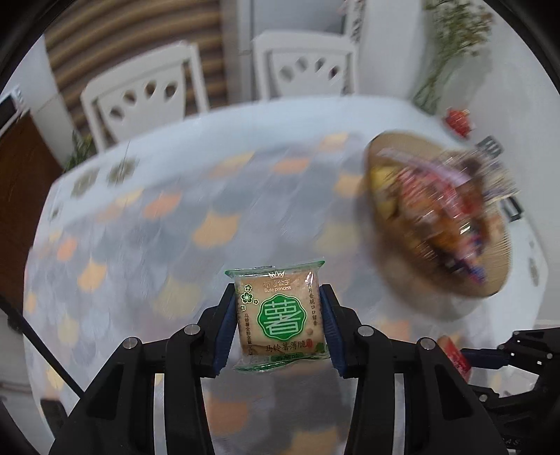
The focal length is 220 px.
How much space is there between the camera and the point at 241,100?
37.08 inches

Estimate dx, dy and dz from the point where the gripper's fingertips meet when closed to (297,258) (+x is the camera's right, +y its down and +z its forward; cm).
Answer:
(2.2, -0.8, 10.5)

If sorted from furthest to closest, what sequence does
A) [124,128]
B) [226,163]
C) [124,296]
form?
[124,128]
[226,163]
[124,296]

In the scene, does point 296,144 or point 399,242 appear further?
point 296,144

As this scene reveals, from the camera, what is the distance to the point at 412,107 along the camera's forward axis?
1.743 ft

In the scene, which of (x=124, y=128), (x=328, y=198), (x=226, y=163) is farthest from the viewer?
(x=124, y=128)

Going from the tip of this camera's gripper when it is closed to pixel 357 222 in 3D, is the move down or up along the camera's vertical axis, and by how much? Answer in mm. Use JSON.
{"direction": "up", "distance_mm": 49}

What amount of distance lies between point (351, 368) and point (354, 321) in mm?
25

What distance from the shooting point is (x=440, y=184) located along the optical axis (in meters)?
0.168

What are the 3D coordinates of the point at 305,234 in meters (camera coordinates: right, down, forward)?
(0.032, 0.001, 0.251)

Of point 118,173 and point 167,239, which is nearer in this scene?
point 167,239

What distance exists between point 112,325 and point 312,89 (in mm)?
746

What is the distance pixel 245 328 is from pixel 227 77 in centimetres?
154.0

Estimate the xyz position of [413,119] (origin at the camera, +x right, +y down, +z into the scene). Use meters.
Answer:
(0.395, -0.333, 0.474)

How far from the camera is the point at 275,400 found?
6.27 inches

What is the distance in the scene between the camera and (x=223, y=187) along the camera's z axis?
28.3 centimetres

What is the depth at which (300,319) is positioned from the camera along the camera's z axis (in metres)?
0.101

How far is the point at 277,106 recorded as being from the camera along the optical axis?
43.4 centimetres

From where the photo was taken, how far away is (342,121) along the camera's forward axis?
41.2 cm

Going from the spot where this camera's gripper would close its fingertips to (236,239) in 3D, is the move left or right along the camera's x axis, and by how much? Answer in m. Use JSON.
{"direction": "left", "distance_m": 0.048}

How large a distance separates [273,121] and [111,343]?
46.1 cm

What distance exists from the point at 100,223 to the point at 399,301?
42.2 centimetres

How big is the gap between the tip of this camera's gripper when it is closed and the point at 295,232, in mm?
128

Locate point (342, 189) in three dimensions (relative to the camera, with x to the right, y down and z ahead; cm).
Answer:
(9.0, -6.2, 28.9)

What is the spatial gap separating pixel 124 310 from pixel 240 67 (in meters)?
1.054

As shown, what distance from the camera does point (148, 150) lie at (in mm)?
353
